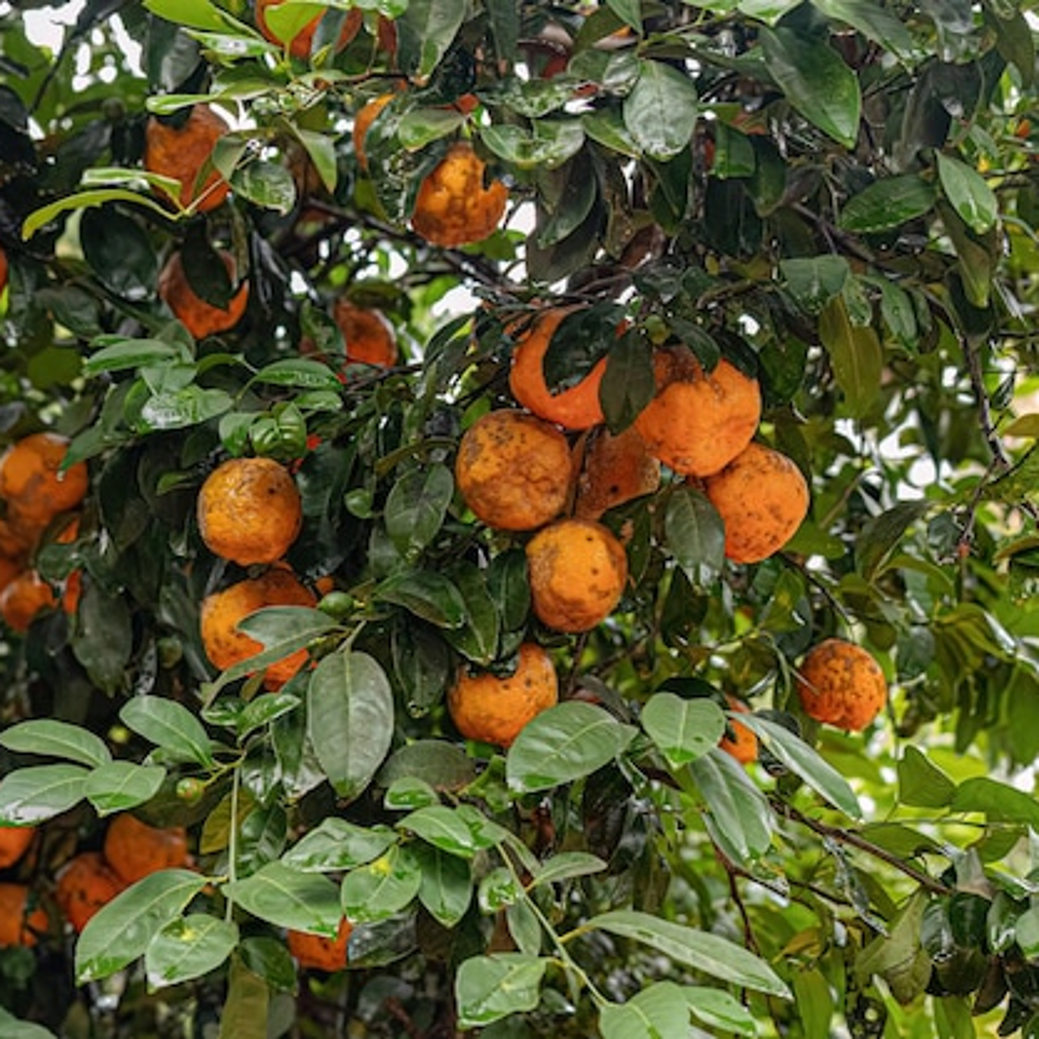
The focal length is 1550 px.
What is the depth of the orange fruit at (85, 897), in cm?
125.3
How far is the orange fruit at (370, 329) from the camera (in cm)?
129.4
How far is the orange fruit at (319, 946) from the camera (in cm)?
101.1
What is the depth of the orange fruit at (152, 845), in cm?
123.4
